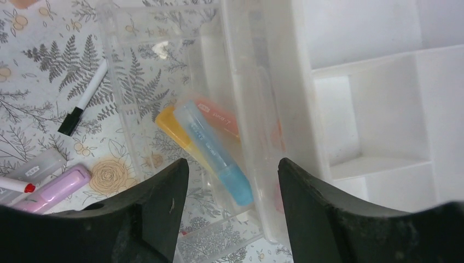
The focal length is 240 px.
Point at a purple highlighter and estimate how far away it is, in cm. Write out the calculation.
Pixel: (67, 183)
Opposite edges: (46, 184), (58, 202)
Apparent size = √((58 - 46)² + (202 - 184)²) = 22 px
Actual size ≈ 2.3 cm
Distance from the camera = focal length × actual size / apparent size = 240 × 2.3 / 22 = 25.1 cm
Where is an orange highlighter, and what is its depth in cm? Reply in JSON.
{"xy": [166, 123], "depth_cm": 22.5}
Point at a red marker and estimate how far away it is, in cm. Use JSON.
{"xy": [16, 186], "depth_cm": 23.0}
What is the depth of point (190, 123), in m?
0.221
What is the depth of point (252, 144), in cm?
20.8
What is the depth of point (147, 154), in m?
0.305
